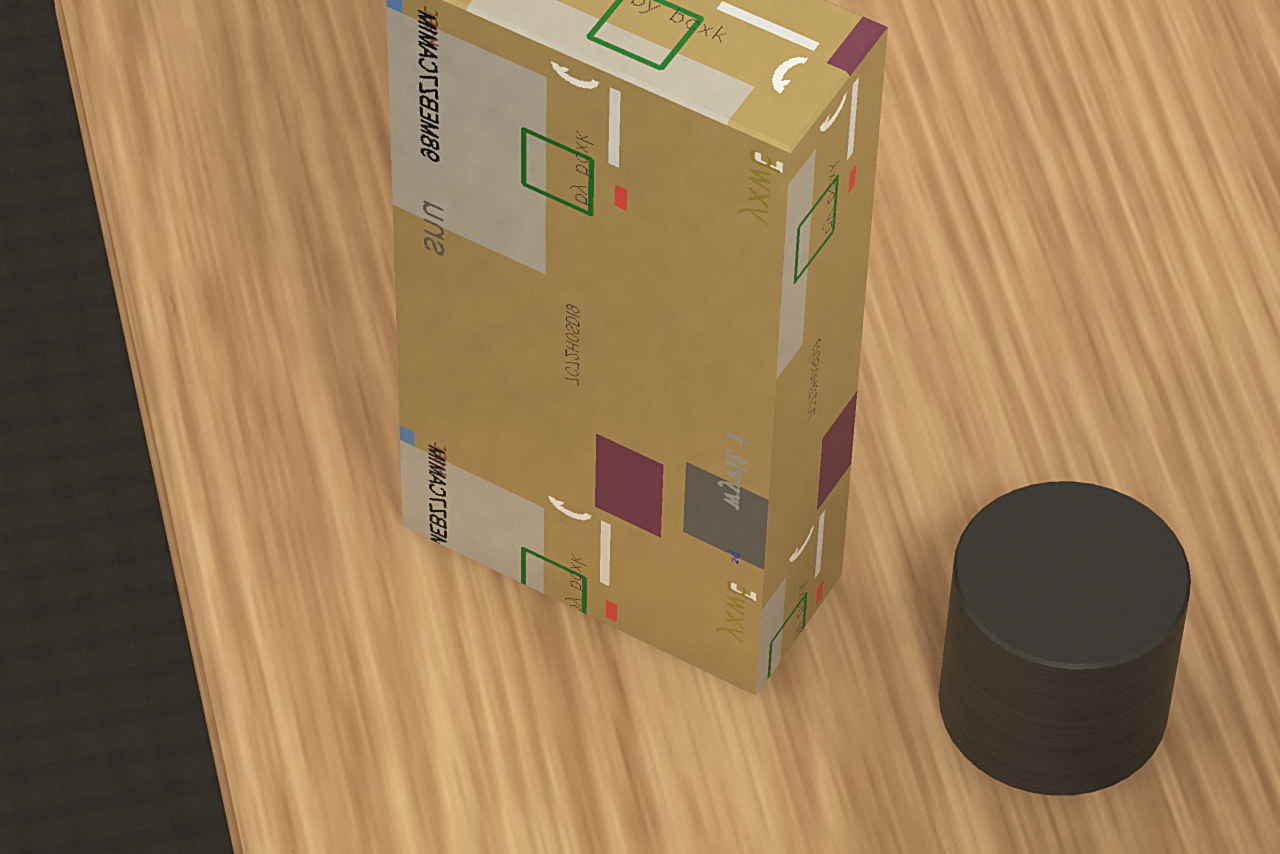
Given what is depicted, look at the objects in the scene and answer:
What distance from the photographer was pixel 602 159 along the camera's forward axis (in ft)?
2.945

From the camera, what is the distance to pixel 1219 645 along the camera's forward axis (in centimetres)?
100.7

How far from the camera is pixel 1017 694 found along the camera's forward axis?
958mm

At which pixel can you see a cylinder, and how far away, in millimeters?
(1063, 637), 951 millimeters

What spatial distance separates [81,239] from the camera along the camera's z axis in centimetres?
207.2

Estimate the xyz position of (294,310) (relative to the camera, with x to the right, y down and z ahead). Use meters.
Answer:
(-0.076, -0.026, 1.060)

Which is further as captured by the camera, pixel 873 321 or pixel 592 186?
pixel 873 321

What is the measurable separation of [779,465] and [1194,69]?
0.712 feet

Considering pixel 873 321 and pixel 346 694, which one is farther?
pixel 873 321

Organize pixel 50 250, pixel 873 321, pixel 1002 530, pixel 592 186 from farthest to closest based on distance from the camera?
pixel 50 250
pixel 873 321
pixel 1002 530
pixel 592 186

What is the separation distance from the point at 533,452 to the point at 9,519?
1026 mm

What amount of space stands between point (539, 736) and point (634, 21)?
0.568 ft

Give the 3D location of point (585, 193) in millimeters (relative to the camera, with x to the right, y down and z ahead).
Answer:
(-10, -44, 908)

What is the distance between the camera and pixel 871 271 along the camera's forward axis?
1071mm

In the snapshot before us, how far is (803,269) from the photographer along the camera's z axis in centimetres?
90.3

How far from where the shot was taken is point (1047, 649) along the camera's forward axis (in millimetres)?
949

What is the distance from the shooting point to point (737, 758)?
98.6 centimetres

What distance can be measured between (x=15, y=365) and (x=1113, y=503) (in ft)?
3.653
